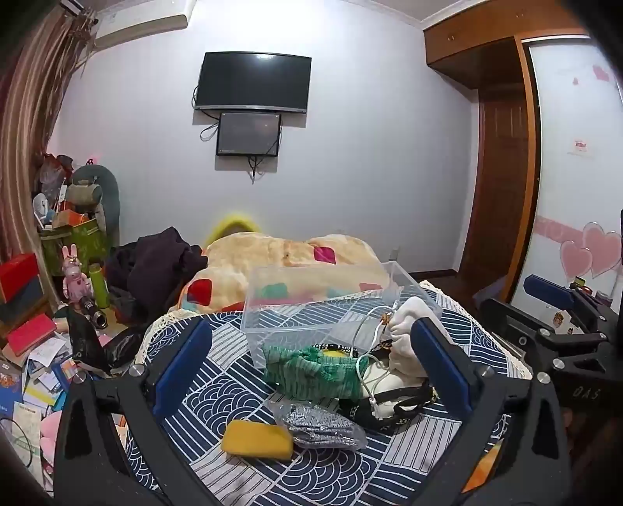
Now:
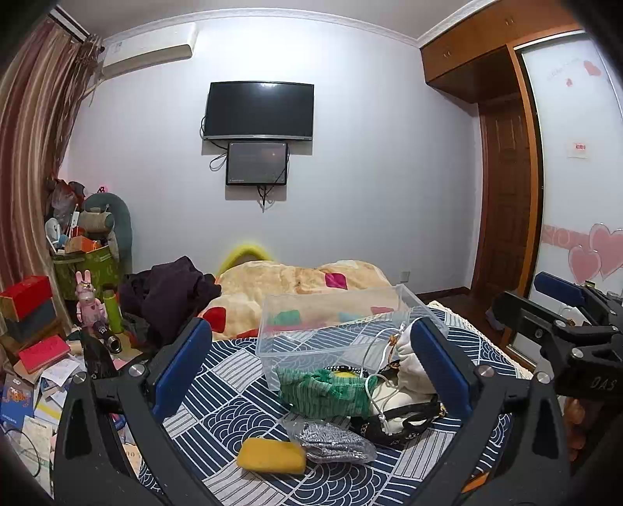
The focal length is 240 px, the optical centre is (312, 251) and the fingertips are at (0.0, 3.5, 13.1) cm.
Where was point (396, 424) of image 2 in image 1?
[387, 408]
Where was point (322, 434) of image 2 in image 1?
[310, 417]
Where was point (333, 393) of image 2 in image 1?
[321, 374]
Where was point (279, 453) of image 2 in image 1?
[266, 438]
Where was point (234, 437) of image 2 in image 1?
[218, 418]
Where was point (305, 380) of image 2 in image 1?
[293, 359]
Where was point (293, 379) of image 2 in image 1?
[280, 358]
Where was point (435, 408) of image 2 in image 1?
[427, 393]
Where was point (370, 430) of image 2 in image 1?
[359, 414]
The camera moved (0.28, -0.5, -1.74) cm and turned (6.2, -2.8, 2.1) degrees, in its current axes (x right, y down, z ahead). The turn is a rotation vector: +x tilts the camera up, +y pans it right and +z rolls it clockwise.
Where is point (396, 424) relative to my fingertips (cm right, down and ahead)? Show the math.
In image 1: (387, 408)
Lens distortion: too large to triangulate
Depth by eye ~ 18.9 cm
Right of the camera ~ 8.8 cm
Down from the camera ~ 17.9 cm
Offset = (right, down, depth) - fingertips = (8.8, 17.9, 18.9) - (0.0, 3.5, 13.1) = (8.8, 14.4, 5.8) cm
If I closed now, would that point be between the fingertips? no
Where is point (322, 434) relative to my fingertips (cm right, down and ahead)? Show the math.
In image 1: (310, 417)
Lens distortion: too large to triangulate
Depth by eye ~ 18.1 cm
Right of the camera ~ 1.0 cm
Down from the camera ~ 17.6 cm
Offset = (right, down, depth) - fingertips = (1.0, 17.6, 18.1) - (0.0, 3.5, 13.1) = (1.0, 14.1, 5.0) cm
If I closed now, would that point be between the fingertips? no
